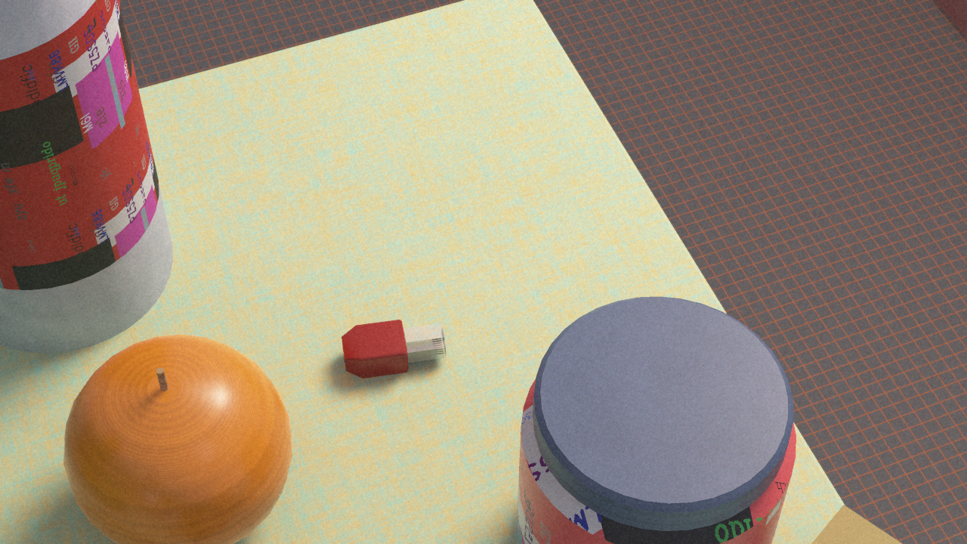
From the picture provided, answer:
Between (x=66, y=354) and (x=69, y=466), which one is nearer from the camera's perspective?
(x=69, y=466)

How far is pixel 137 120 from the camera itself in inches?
23.87

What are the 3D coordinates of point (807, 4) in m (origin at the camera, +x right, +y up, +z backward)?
(0.405, 0.335, -2.104)

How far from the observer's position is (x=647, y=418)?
1.702ft

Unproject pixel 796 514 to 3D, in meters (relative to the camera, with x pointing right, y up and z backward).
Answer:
(0.113, -0.088, -0.608)

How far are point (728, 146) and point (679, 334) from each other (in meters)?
1.441

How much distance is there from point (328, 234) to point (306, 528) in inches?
5.38

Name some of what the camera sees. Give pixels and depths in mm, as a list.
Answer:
- jar (655, 431): 516 mm

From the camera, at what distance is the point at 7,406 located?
63.5cm

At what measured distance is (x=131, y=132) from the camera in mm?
601

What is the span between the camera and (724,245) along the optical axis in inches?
73.28

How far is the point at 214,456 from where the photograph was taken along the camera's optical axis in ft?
1.799

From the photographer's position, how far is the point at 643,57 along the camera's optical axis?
80.44 inches

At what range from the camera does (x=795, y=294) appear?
182.0 cm

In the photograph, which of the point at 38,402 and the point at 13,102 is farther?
the point at 38,402

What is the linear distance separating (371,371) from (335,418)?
23 millimetres

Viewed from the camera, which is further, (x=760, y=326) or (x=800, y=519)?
(x=760, y=326)

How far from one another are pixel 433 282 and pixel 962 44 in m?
1.541
